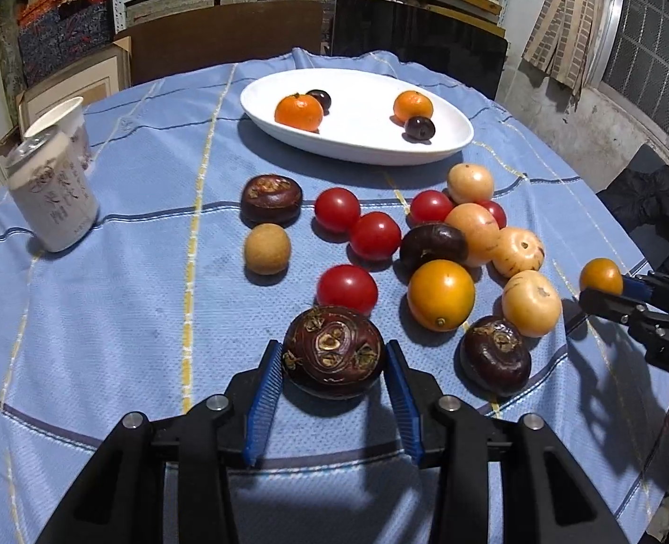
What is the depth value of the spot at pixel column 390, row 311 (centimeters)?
16.3

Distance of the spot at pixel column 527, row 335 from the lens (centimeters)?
14.8

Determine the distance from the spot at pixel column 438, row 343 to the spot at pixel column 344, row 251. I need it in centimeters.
8.1

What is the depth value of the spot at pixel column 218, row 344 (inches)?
5.5

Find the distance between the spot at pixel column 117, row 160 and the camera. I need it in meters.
0.232

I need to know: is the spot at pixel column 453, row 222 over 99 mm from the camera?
Yes.

